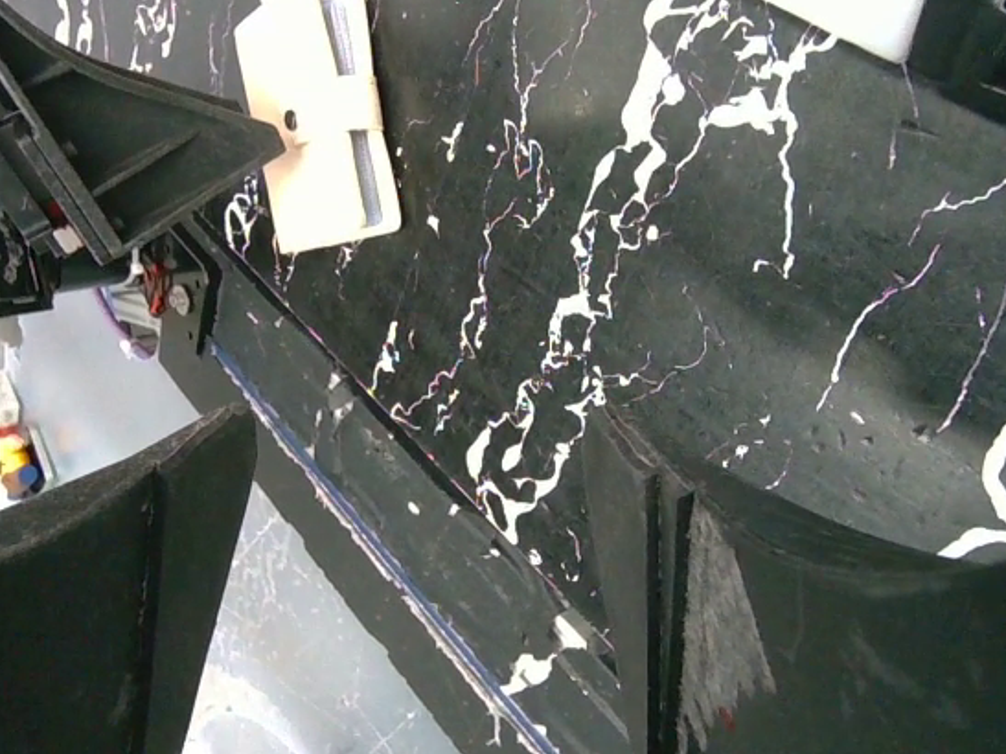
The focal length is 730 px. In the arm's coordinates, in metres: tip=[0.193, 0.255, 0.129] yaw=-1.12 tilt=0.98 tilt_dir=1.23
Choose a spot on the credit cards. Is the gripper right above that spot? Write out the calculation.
Credit cards: pixel (350, 21)
Where the gripper would land: (684, 328)
Error right in the image ≈ -0.148 m
Error up in the image ≈ 0.104 m
Image right, in the arm's axes = (cos(yaw), sin(yaw)) = (cos(-1.12), sin(-1.12)) = (0.436, -0.900)
Image up, in the arm's axes = (-sin(yaw), cos(yaw)) = (0.900, 0.436)
Move = error right × image right + error up × image up = -0.148 × (0.436, -0.900) + 0.104 × (0.900, 0.436) = (0.029, 0.179) m
Goal = tip + move = (0.193, 0.255) + (0.029, 0.179) = (0.222, 0.434) m
Distance to move = √(0.029² + 0.179²) = 0.181 m
Lined up (within 0.02 m)? 0.181 ≥ 0.02, so no
